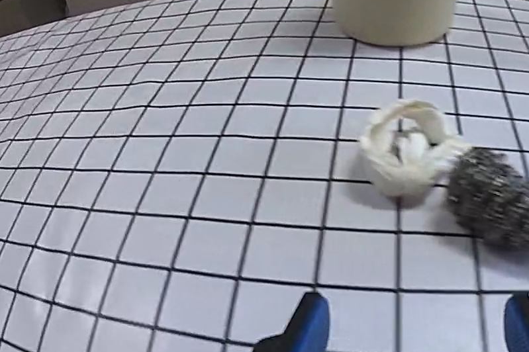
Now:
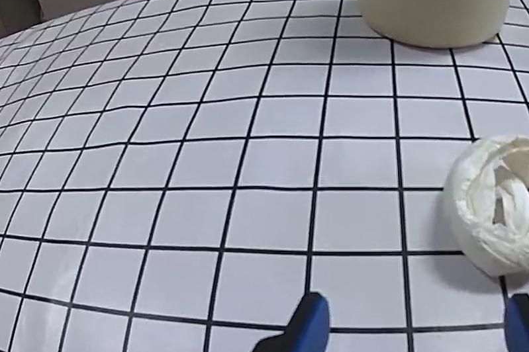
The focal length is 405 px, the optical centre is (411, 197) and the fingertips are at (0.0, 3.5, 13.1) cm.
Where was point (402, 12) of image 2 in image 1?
[363, 16]
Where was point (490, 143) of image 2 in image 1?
[396, 103]
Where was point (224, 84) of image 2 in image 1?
[221, 70]
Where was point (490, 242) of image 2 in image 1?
[387, 170]
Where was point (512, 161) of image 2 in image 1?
[416, 118]
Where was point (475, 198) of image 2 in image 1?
[378, 138]
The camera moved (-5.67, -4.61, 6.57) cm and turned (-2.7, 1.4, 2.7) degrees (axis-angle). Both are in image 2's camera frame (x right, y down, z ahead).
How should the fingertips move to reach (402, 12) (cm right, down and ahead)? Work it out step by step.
In image 1: (363, 16)
Lens distortion: too large to triangulate
Depth ~ 27.4 cm
Right of the camera ~ -0.6 cm
Down from the camera ~ -13.6 cm
Offset = (right, down, depth) - fingertips = (-0.6, -13.6, 27.4) - (0.0, 3.5, 13.1) = (-0.6, -17.1, 14.3) cm
Between the fingers? no
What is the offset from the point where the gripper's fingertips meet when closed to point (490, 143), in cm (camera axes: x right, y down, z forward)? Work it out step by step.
In image 1: (396, 103)
Lens distortion: small
Corrected for the turn = (396, 103) rotated by (2.7, -1.4, -2.7) degrees = (381, 84)
Shift in x = 381 - 490 = -109 px
Pixels from centre = 381 - 411 = -30 px
Depth = (focal length * move right - pixels from centre * move ahead) / shift = (405 * (-5.67) - (-30) * 6.57) / (-109) = (-2296.35 - (-197.1)) / (-109) = -2099.25 / (-109) = 19.3 cm
Right of the camera = (x - centre x) * depth / focal length = (490 - 411) * 19.3 / 405 = 3.8 cm
Down from the camera = (y - centre y) * depth / focal length = (143 - 197) * 19.3 / 405 = -2.6 cm
Offset = (right, down, depth) - fingertips = (3.8, -2.6, 19.3) - (0.0, 3.5, 13.1) = (3.8, -6.1, 6.2) cm
Between the fingers? no
